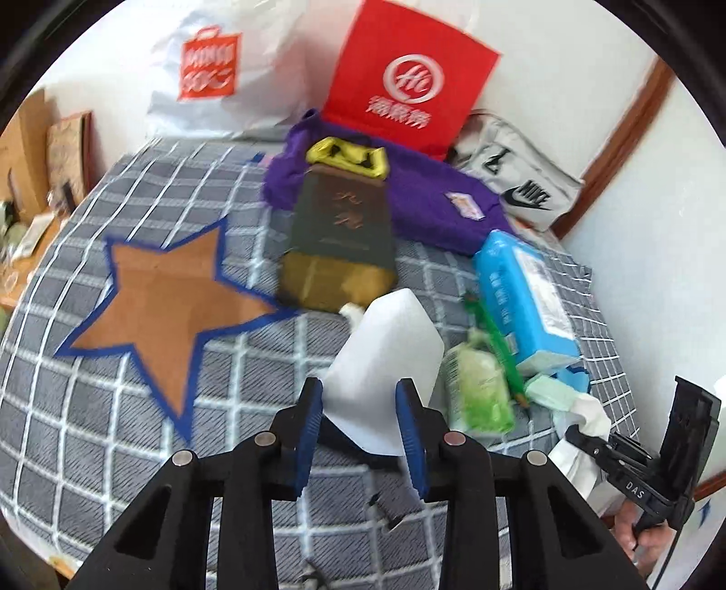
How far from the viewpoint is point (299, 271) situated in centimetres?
17.7

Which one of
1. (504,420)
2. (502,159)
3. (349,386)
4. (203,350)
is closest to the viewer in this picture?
(349,386)

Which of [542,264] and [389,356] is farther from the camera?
[542,264]

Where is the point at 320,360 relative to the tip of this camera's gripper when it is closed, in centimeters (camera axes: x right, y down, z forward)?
(-2.7, -0.3, 6.5)

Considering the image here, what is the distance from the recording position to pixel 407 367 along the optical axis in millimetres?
140

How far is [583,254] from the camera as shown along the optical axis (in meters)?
0.593

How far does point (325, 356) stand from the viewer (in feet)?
0.649

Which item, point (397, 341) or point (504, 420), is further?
point (504, 420)

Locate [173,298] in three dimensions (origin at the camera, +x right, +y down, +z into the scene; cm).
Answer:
(-13.9, -1.3, 17.6)

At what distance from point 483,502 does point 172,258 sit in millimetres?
250

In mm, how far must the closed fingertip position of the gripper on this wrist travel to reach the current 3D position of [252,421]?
76

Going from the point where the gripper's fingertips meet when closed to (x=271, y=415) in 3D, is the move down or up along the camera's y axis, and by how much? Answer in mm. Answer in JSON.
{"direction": "down", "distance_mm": 28}

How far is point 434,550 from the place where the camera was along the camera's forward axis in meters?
0.139

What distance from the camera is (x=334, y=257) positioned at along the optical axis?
16.9cm

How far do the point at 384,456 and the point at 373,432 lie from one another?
0.065 meters

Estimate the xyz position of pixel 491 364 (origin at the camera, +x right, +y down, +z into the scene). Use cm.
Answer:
(11.0, 4.1, 21.0)

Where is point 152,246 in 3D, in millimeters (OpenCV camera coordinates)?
(-180, -60, 189)

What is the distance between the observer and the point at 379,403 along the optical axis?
0.407ft

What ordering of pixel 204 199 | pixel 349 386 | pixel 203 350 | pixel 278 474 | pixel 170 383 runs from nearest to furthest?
pixel 278 474 → pixel 349 386 → pixel 170 383 → pixel 203 350 → pixel 204 199

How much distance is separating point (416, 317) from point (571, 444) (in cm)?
20.9

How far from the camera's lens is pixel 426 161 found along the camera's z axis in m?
0.408

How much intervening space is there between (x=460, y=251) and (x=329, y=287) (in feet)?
0.658

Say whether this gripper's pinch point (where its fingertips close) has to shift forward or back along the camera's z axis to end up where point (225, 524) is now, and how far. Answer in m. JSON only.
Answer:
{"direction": "back", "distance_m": 0.087}

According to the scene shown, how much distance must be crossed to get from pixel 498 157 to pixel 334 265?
44.7 centimetres

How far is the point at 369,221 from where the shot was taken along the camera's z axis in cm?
19.9

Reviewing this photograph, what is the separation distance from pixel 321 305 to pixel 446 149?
38.9cm

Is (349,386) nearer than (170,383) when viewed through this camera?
Yes
